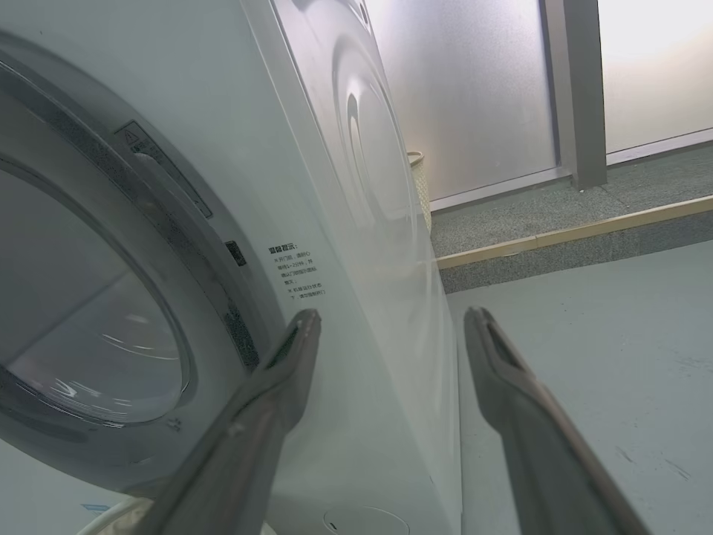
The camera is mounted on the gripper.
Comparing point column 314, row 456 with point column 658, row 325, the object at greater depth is point column 658, row 325.
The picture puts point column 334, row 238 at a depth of 27.4 cm.
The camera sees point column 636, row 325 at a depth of 69.7 cm.
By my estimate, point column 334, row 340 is 31.9 cm from the camera.
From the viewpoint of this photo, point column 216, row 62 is 22.9 cm away.
